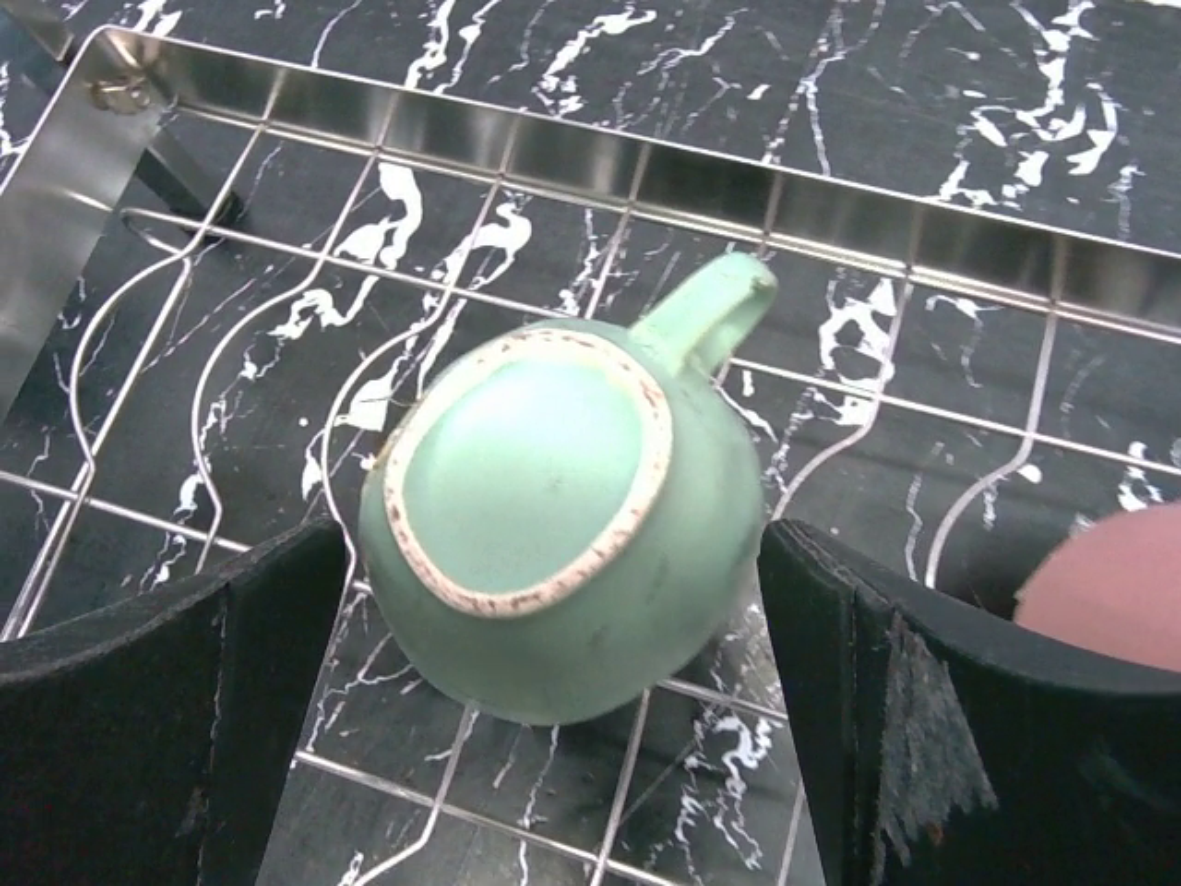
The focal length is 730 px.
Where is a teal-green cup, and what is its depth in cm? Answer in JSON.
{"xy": [554, 526], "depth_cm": 11.7}
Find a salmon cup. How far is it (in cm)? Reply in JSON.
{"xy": [1117, 584], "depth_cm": 14.2}
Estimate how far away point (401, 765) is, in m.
0.209
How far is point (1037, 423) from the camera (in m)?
0.226
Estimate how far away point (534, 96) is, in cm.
27.0
